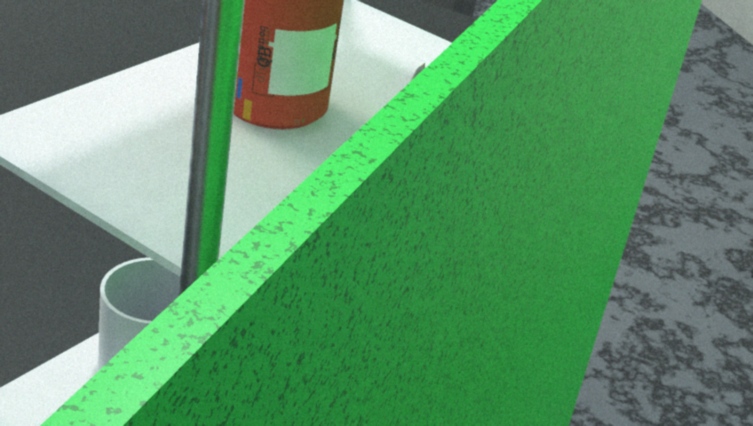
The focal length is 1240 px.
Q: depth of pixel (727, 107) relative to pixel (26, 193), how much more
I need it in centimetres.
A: 247.6cm, approximately.
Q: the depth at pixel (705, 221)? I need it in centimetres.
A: Approximately 309.4cm.
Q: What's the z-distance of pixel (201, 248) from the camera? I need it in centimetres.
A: 69.0cm or so.
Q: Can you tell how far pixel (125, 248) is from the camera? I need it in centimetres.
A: Pixel (125, 248) sits about 114.9cm away.
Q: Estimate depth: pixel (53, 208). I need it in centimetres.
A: Somewhere near 118.5cm.
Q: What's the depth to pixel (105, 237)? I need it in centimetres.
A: It's roughly 115.8cm from the lens.
